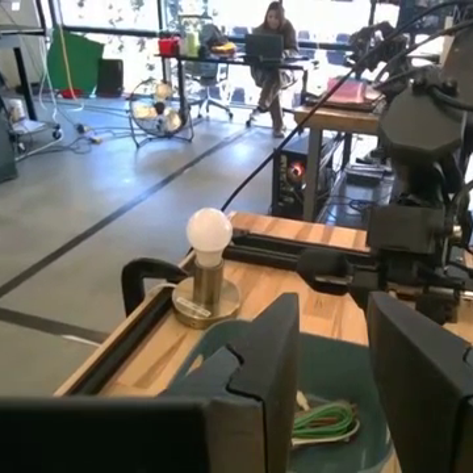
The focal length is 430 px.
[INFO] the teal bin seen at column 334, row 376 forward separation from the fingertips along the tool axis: 28.9 cm
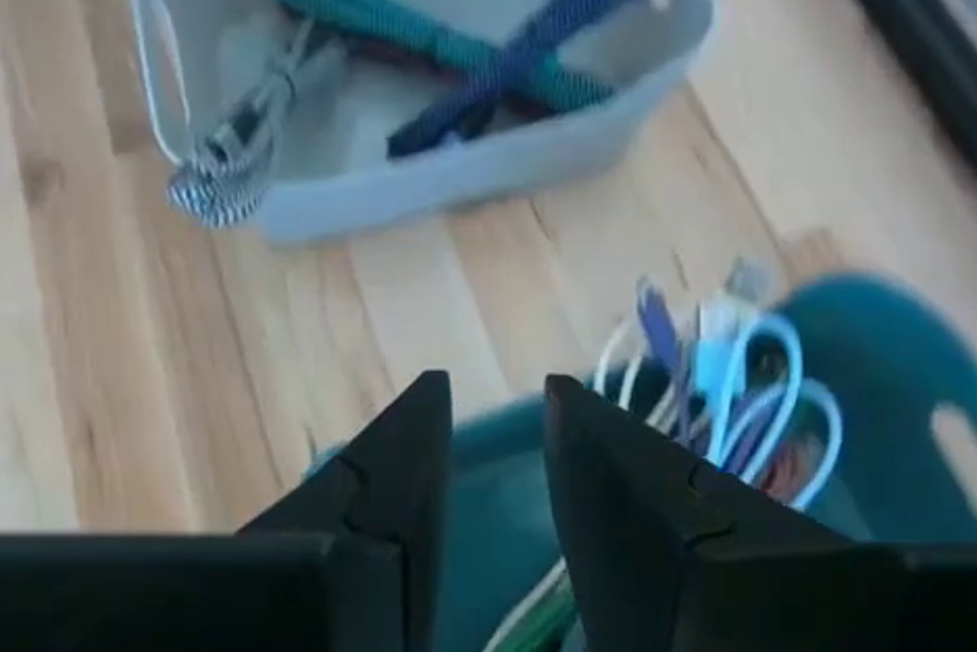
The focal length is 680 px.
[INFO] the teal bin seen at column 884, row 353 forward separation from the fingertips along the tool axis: 9.2 cm
